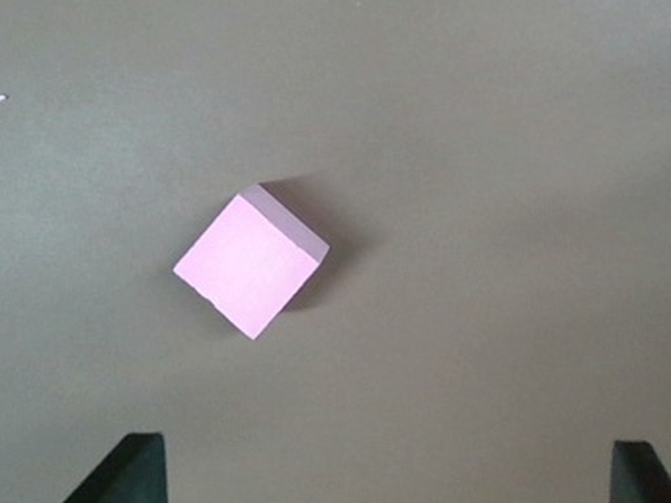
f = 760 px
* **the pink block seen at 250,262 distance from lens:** 433 millimetres
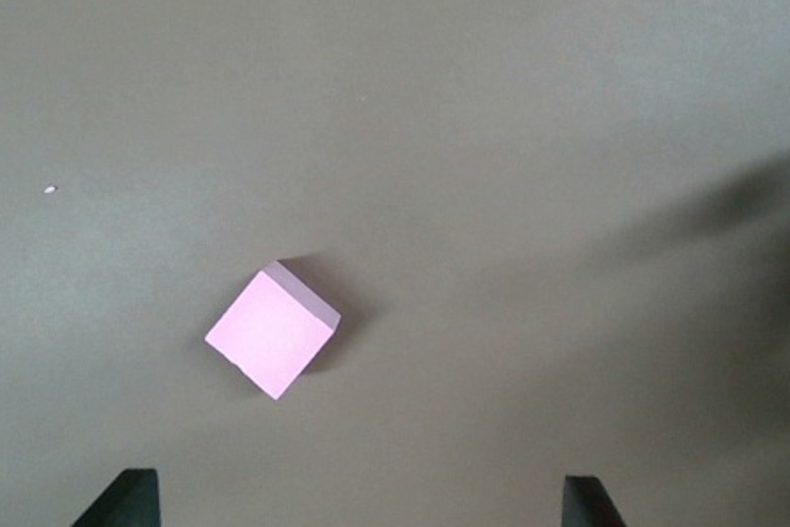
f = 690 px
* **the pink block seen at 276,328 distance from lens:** 442 millimetres
